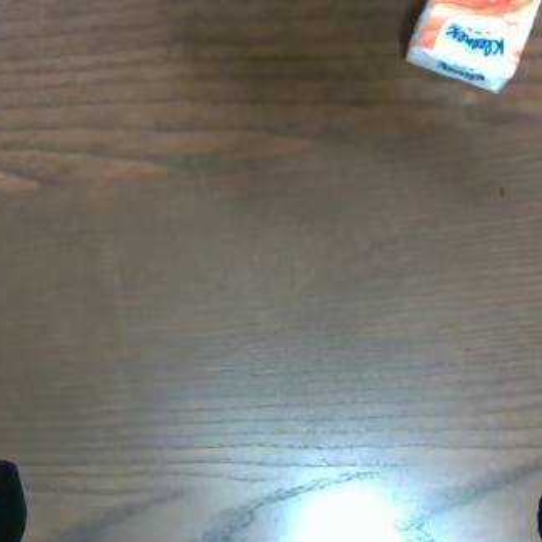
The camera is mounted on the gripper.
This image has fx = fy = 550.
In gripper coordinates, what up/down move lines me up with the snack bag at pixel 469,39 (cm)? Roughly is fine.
7cm up.

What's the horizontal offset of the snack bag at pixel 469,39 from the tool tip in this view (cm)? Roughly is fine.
9cm to the right.

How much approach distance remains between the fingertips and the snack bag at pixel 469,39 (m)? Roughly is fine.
0.23m.

